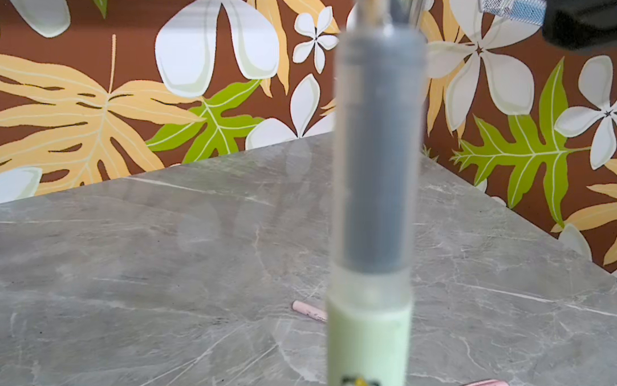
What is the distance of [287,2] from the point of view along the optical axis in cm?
60.2

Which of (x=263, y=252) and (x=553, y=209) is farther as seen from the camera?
(x=553, y=209)

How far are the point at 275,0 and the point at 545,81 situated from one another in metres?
0.429

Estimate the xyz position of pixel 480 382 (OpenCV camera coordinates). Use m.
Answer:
(0.170, 0.174, 0.344)

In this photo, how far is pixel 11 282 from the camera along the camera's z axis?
39.8 centimetres

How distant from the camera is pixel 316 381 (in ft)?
1.103

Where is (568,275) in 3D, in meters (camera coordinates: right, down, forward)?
(0.368, 0.108, 0.494)

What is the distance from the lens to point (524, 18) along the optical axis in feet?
1.664

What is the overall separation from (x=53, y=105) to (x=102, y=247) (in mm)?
163

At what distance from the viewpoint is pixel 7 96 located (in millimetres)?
458

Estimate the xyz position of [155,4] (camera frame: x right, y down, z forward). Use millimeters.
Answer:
(-175, -202, 503)

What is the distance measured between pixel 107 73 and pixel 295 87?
0.927 feet

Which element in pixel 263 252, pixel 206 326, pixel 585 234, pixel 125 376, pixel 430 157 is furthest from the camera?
pixel 430 157

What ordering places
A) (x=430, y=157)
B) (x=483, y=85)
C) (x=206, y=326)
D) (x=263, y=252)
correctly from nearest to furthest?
(x=206, y=326) < (x=263, y=252) < (x=483, y=85) < (x=430, y=157)

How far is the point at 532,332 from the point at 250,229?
361mm

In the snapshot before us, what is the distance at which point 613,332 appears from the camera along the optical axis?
0.416 meters

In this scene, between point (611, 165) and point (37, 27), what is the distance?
73.9 cm

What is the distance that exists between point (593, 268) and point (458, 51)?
0.414 metres

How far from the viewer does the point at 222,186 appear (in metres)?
0.573

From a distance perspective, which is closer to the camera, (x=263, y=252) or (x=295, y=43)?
(x=263, y=252)

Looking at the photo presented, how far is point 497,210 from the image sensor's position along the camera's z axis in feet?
2.000

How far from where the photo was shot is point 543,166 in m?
0.615

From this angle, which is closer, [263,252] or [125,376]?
[125,376]
